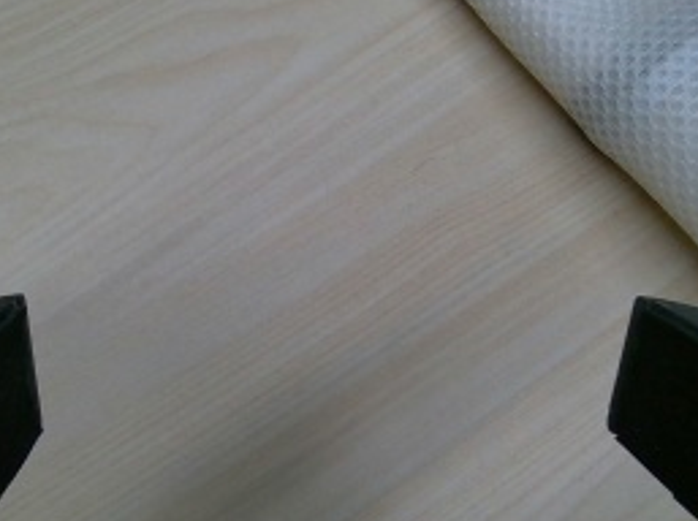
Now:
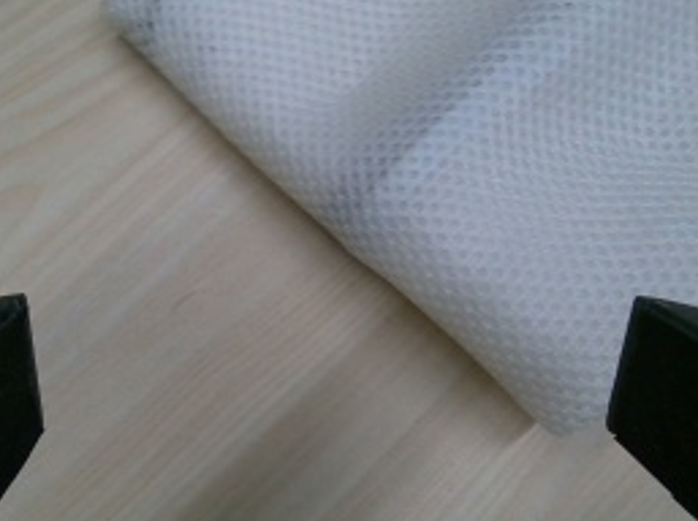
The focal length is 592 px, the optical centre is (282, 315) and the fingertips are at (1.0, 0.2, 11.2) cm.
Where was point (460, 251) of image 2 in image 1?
out of view
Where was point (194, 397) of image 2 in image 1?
[428, 250]
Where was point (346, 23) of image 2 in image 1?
out of view
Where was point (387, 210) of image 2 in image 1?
[642, 108]
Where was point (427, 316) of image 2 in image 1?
[667, 212]
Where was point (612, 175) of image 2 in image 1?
out of view
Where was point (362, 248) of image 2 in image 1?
[608, 143]
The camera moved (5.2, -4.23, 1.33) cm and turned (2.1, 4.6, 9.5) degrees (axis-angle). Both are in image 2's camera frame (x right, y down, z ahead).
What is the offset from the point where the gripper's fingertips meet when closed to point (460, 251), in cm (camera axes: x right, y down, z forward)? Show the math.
Same point in image 1: out of view, so can't triangulate
Estimated depth ≈ 16.1 cm
Right of the camera = (x − centre x) × depth ÷ focal length = (460 − 282) × 16.1 ÷ 592 = 4.8 cm
Down from the camera = (y − centre y) × depth ÷ focal length = (251 − 315) × 16.1 ÷ 592 = -1.7 cm
From the fingertips = (right, down, depth) − fingertips = (4.8, -1.7, 16.1) − (1.0, 0.2, 11.2) = (3.8, -1.9, 4.9) cm
Between the fingers? no
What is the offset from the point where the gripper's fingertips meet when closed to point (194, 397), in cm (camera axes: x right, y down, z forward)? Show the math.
Same point in image 1: (428, 250)
Lens distortion: small
Corrected for the turn = (428, 250) rotated by (-2.1, -4.6, -9.5) degrees = (368, 254)
Disparity in x = 368 − 194 = 174 px
Pixels from centre = 368 − 282 = 86 px
Depth = (focal length × move right − pixels from centre × move ahead) ÷ disparity = (592 × 5.2 − 86 × 1.33) ÷ 174 = (3078.4 − 114.38) ÷ 174 = 2964.02 ÷ 174 = 17.0 cm
Right of the camera = (x − centre x) × depth ÷ focal length = (194 − 282) × 17.0 ÷ 592 = -2.5 cm
Down from the camera = (y − centre y) × depth ÷ focal length = (397 − 315) × 17.0 ÷ 592 = 2.4 cm
From the fingertips = (right, down, depth) − fingertips = (-2.5, 2.4, 17.0) − (1.0, 0.2, 11.2) = (-3.5, 2.2, 5.8) cm
Between the fingers? no
